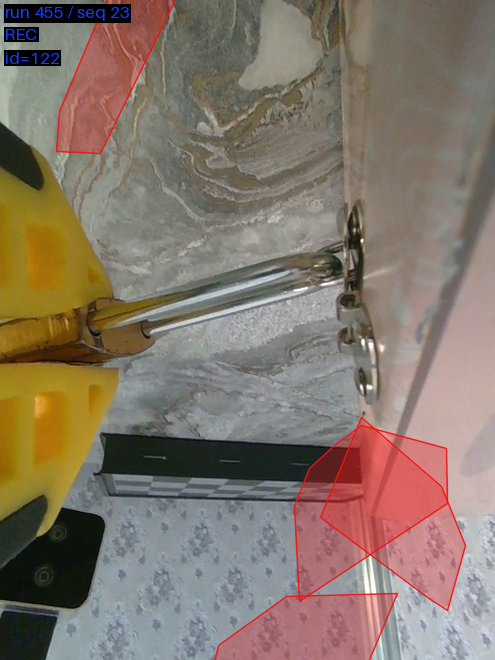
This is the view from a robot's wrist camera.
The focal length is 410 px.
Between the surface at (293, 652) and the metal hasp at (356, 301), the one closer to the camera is the metal hasp at (356, 301).
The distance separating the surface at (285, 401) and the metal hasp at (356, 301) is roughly 28 centimeters.
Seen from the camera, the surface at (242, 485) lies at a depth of 46 centimeters.
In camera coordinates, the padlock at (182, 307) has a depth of 7 centimeters.
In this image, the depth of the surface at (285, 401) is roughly 34 centimeters.
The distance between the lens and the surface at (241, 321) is 22 centimeters.
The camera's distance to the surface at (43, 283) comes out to 6 centimeters.
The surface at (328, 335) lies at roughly 23 centimeters from the camera.
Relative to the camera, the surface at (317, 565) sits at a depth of 69 centimeters.
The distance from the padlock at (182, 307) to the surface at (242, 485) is 43 centimeters.
